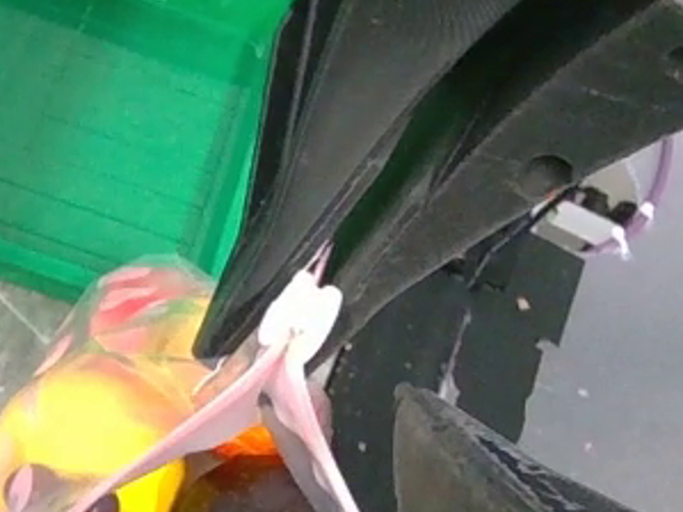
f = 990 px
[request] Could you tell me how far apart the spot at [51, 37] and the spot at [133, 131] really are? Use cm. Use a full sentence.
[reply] distance from the spot at [51, 37] to the spot at [133, 131] is roughly 8.2 centimetres
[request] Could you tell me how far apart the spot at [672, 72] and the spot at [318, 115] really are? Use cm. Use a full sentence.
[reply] distance from the spot at [672, 72] to the spot at [318, 115] is roughly 5.4 centimetres
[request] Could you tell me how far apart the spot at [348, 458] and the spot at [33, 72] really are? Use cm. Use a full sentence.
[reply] distance from the spot at [348, 458] to the spot at [33, 72] is roughly 30.0 centimetres
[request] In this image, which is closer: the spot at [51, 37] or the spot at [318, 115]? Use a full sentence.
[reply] Between the spot at [51, 37] and the spot at [318, 115], the one closer to the camera is the spot at [318, 115].
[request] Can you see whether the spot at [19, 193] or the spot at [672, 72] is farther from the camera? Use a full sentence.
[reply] Of the spot at [19, 193] and the spot at [672, 72], the one with the larger depth is the spot at [19, 193].
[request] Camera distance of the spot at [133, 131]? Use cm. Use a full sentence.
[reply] The z-distance from the camera to the spot at [133, 131] is 59.8 centimetres.
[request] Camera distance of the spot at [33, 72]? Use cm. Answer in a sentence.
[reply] The distance from the camera to the spot at [33, 72] comes out to 59.2 centimetres.
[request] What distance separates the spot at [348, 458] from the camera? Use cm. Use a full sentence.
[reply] The spot at [348, 458] appears at a camera distance of 55.5 centimetres.
